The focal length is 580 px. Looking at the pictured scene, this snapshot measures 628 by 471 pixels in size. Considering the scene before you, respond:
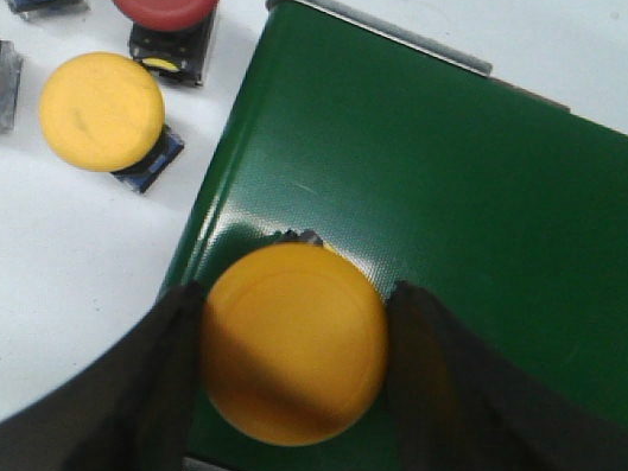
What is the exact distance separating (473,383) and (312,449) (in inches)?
4.64

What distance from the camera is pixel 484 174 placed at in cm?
20.2

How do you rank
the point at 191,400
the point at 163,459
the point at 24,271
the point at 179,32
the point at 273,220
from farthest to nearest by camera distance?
the point at 24,271 → the point at 179,32 → the point at 273,220 → the point at 191,400 → the point at 163,459

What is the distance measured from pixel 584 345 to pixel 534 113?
0.267 feet

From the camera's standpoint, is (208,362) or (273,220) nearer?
(208,362)

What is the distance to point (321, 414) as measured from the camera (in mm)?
121

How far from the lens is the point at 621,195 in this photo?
0.209 meters

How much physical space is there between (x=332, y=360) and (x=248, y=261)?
2.7 centimetres

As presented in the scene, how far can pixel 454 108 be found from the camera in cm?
20.0

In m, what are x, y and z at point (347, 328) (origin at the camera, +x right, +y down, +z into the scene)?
(0.007, 0.019, 0.122)

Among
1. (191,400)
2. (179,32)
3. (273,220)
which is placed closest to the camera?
(191,400)

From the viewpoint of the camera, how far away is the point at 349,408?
0.399ft

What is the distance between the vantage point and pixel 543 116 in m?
0.205

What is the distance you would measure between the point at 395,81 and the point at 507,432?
14.5 centimetres

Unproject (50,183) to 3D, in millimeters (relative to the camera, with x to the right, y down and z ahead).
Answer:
(-113, -22, 246)

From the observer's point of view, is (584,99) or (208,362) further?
(584,99)

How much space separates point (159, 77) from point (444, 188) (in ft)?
0.447

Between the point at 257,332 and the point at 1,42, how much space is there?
6.92 inches

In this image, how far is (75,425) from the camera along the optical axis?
0.070m

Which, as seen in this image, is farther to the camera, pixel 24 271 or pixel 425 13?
pixel 425 13

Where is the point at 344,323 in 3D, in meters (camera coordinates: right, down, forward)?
(0.006, 0.018, 0.122)

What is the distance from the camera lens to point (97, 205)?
248mm

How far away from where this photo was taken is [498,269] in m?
0.202
